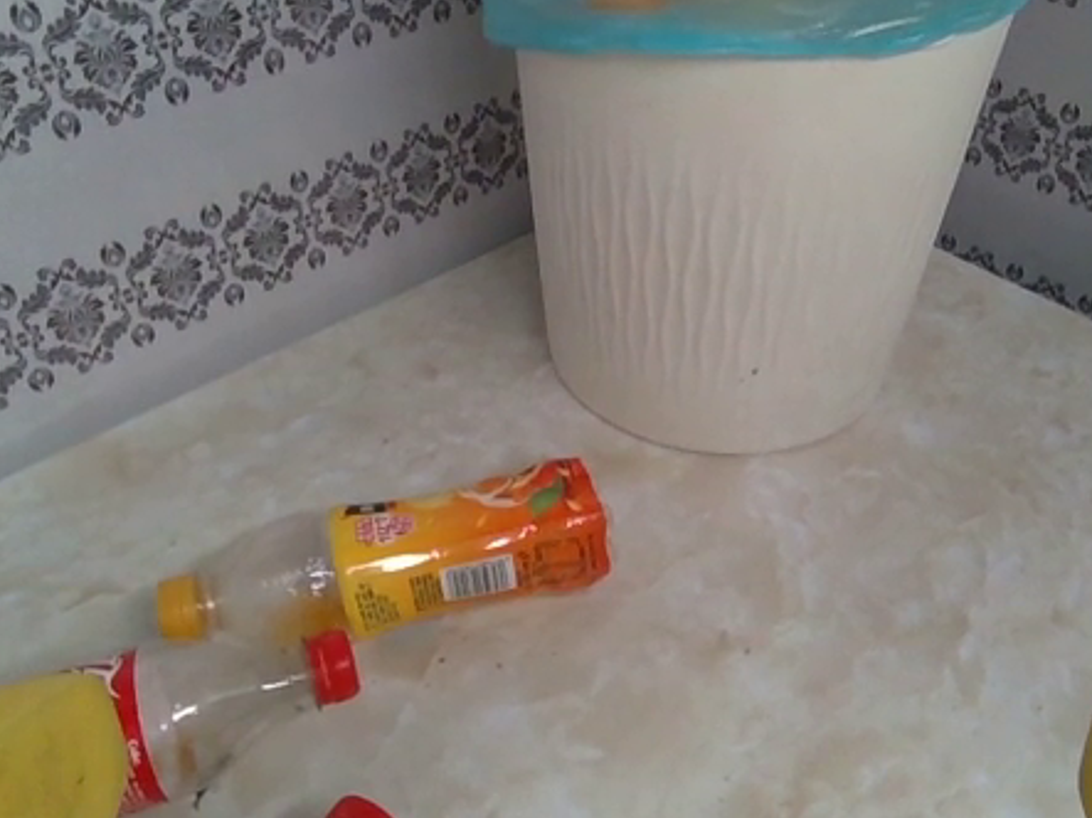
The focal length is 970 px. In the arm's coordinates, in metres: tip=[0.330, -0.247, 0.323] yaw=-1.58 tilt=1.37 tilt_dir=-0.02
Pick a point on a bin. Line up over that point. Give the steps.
Bin: at (750, 247)
Going straight down, the gripper lands: below the image
Offset right in the image ≈ 0.074 m
Offset up in the image ≈ 0.347 m
Image right, in the arm's axes = (cos(yaw), sin(yaw)) = (cos(-1.58), sin(-1.58)) = (-0.009, -1.000)
Image up, in the arm's axes = (-sin(yaw), cos(yaw)) = (1.000, -0.009)
Move = offset right × image right + offset up × image up = 0.074 × (-0.009, -1.000) + 0.347 × (1.000, -0.009) = (0.346, -0.077) m
Target = tip + move = (0.330, -0.247) + (0.346, -0.077) = (0.676, -0.324) m
Length of the move = √(0.346² + (-0.077)²) = 0.354 m
Already lined up (within 0.02 m)? 0.354 ≥ 0.02, so no
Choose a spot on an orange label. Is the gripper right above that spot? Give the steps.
Orange label: at (454, 548)
Going straight down, the gripper lands: below the image
Offset right in the image ≈ -0.058 m
Offset up in the image ≈ 0.244 m
Image right, in the arm's axes = (cos(yaw), sin(yaw)) = (cos(-1.58), sin(-1.58)) = (-0.009, -1.000)
Image up, in the arm's axes = (-sin(yaw), cos(yaw)) = (1.000, -0.009)
Move = offset right × image right + offset up × image up = -0.058 × (-0.009, -1.000) + 0.244 × (1.000, -0.009) = (0.245, 0.056) m
Target = tip + move = (0.330, -0.247) + (0.245, 0.056) = (0.575, -0.191) m
Length of the move = √(0.245² + 0.056²) = 0.251 m
Lined up (within 0.02 m)? 0.251 ≥ 0.02, so no
